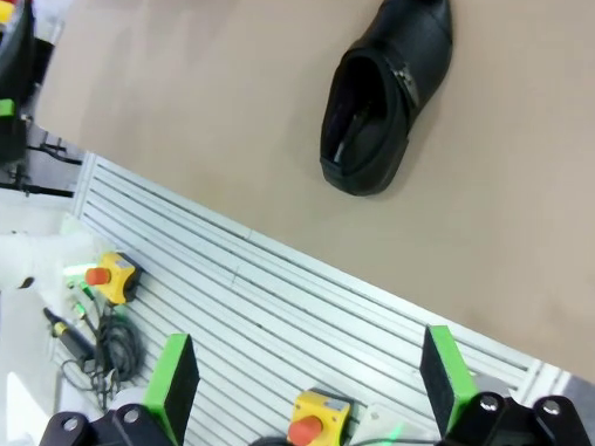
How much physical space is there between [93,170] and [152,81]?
1.274 ft

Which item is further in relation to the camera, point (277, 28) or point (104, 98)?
point (104, 98)

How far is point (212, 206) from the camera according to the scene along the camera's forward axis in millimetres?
564

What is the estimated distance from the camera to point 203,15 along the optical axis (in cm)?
59.3

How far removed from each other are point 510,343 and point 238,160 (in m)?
0.391

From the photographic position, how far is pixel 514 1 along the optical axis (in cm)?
38.5

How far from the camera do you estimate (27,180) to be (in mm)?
2472

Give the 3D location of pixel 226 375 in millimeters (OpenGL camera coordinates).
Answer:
(-125, -268, -712)

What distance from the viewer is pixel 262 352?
26.69 inches

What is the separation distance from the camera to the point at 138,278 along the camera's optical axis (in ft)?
2.696

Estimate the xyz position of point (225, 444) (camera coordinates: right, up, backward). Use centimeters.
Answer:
(-13.4, -40.9, -70.9)

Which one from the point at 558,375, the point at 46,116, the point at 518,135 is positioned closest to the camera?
the point at 518,135

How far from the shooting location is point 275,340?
0.666 meters

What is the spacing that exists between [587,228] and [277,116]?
1.247 ft

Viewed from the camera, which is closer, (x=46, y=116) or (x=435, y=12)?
(x=435, y=12)

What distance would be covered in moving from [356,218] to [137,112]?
41.3cm

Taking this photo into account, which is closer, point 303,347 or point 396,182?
point 396,182

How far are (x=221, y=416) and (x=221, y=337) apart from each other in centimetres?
15.2

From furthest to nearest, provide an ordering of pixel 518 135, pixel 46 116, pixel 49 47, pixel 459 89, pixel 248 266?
1. pixel 49 47
2. pixel 46 116
3. pixel 248 266
4. pixel 459 89
5. pixel 518 135

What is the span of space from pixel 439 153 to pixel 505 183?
0.076 m

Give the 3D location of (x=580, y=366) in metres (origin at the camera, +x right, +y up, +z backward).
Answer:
(0.284, -0.146, -0.346)

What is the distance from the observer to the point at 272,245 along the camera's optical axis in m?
0.675

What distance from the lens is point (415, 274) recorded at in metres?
0.435
